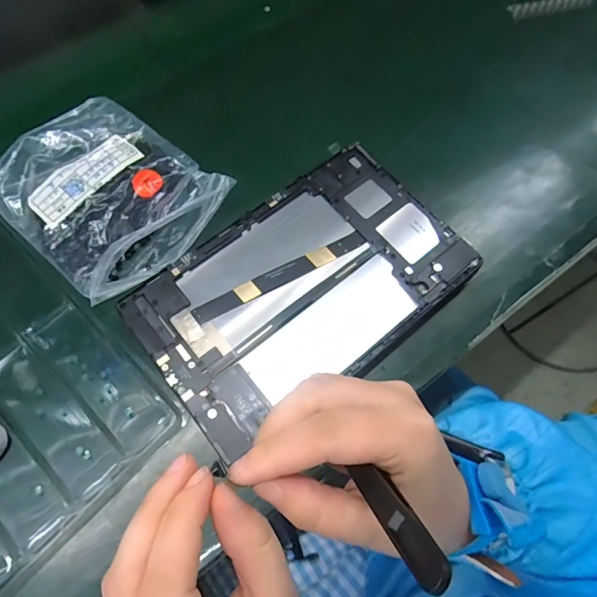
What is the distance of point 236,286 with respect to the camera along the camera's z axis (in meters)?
0.309

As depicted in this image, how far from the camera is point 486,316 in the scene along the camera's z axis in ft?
1.092

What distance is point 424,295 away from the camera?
30.8 centimetres

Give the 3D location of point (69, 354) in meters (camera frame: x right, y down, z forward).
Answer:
(-0.172, 0.042, 0.312)

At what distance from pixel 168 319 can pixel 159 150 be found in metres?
0.176

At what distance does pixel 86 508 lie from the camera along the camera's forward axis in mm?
278

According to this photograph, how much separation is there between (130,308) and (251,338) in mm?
92

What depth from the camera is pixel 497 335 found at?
3.440 feet

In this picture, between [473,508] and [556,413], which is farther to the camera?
[556,413]

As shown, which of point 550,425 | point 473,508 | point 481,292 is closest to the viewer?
point 473,508

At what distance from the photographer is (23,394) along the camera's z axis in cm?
30.0

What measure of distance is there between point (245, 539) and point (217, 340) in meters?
0.163

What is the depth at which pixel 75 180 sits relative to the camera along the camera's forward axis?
34.9cm

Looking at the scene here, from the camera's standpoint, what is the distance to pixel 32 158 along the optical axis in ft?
1.161

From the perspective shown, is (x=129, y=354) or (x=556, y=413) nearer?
(x=129, y=354)

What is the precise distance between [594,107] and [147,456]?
2.521 ft

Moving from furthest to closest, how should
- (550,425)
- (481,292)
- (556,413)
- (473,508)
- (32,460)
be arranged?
(556,413)
(481,292)
(32,460)
(550,425)
(473,508)

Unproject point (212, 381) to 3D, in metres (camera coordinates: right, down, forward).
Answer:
(-0.058, 0.056, 0.281)

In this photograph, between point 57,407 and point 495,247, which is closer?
point 57,407

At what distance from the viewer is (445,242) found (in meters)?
0.326

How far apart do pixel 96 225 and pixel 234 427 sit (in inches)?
8.05

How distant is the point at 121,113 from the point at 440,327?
0.343m

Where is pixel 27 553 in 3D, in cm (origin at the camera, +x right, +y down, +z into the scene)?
(-17.3, 16.3, 26.5)
